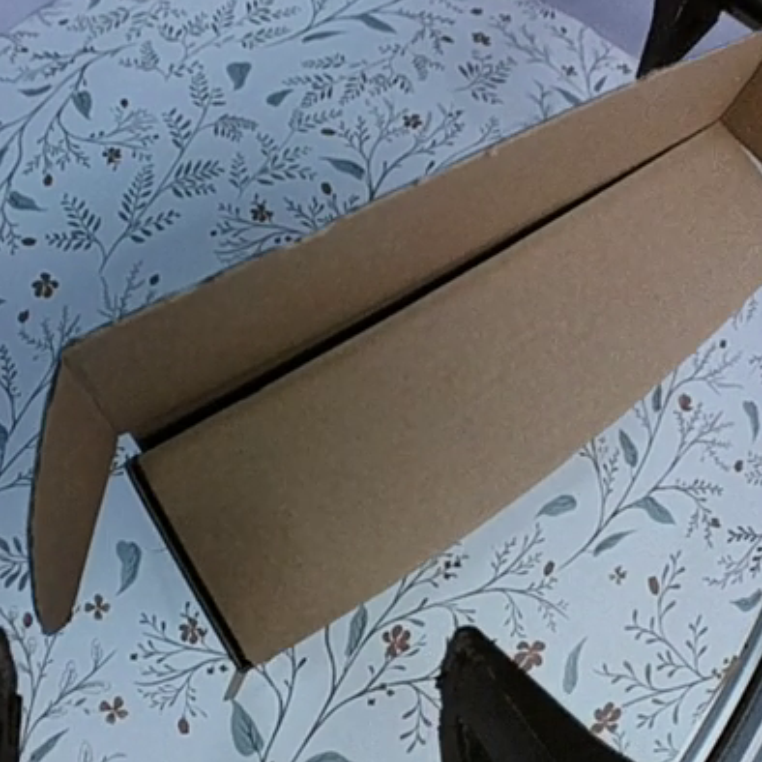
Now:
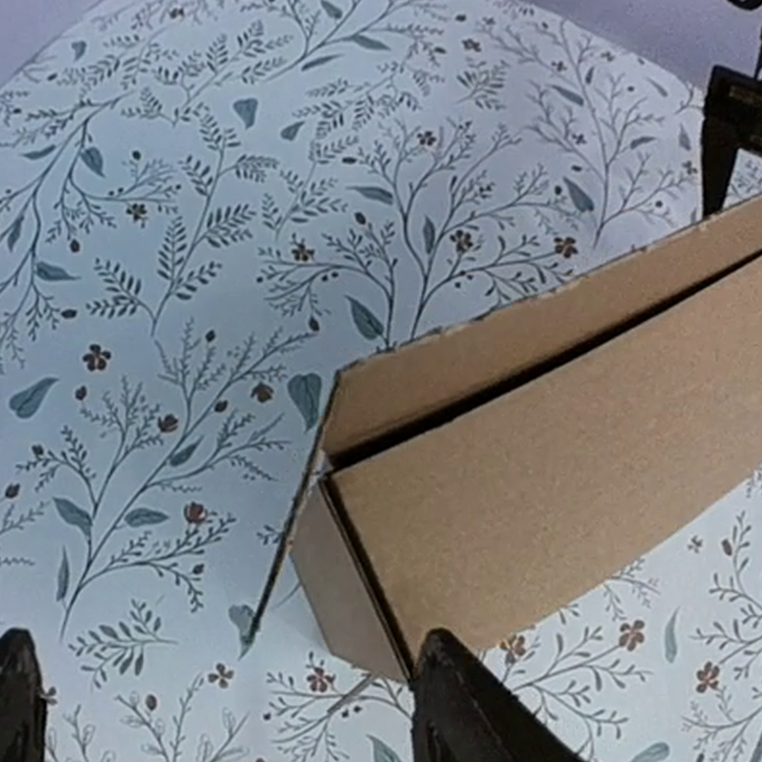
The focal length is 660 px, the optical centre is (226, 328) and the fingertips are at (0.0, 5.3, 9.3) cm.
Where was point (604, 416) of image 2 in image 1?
[435, 370]
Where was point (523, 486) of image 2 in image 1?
[345, 453]
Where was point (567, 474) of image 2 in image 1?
[396, 436]
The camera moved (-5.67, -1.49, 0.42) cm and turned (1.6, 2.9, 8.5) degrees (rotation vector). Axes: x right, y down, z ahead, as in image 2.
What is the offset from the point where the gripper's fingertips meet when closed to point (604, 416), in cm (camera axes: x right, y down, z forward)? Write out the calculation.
Same point in image 1: (435, 370)
Lens distortion: too large to triangulate
Estimated depth ≈ 16.3 cm
Right of the camera ≈ 10.6 cm
Down from the camera ≈ 2.5 cm
Offset = (right, down, depth) − fingertips = (10.6, 2.5, 16.3) − (0.0, 5.3, 9.3) = (10.6, -2.8, 7.0) cm
Is that point where the fingertips would close? no
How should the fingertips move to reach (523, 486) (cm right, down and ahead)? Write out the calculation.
Same point in image 1: (345, 453)
Lens distortion: too large to triangulate
Estimated depth ≈ 16.0 cm
Right of the camera ≈ 7.9 cm
Down from the camera ≈ 4.2 cm
Offset = (right, down, depth) − fingertips = (7.9, 4.2, 16.0) − (0.0, 5.3, 9.3) = (7.9, -1.1, 6.7) cm
Is that point where the fingertips would close? no
